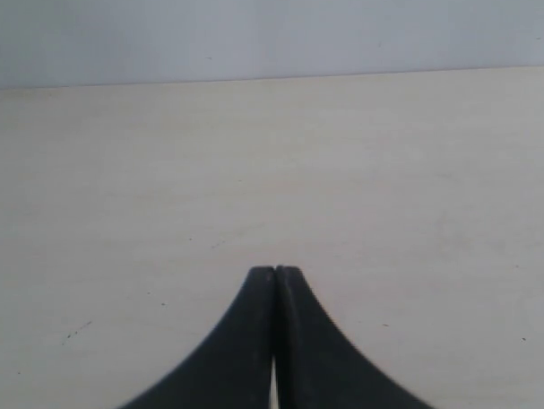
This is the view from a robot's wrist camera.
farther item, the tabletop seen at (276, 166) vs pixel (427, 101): pixel (427, 101)
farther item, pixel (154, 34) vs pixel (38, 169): pixel (154, 34)
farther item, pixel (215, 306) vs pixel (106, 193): pixel (106, 193)
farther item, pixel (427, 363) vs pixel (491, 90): pixel (491, 90)
